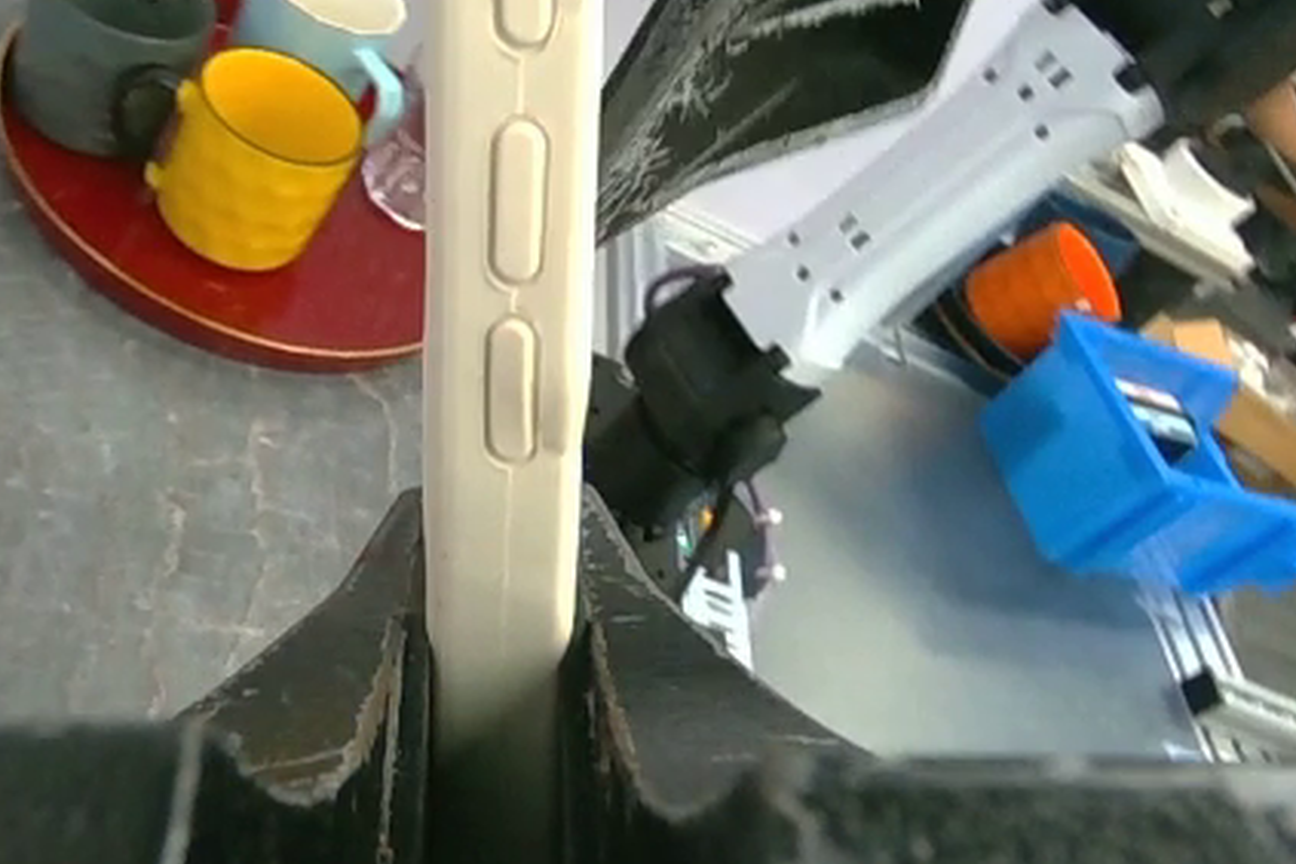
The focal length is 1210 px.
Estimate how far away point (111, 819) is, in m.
0.034
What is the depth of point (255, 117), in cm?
60.0
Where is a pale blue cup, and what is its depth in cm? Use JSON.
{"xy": [323, 7], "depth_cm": 63.4}
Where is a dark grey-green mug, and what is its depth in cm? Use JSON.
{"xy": [105, 53], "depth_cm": 58.3}
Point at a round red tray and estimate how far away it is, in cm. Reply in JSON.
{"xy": [344, 307], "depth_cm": 66.2}
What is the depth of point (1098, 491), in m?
0.808
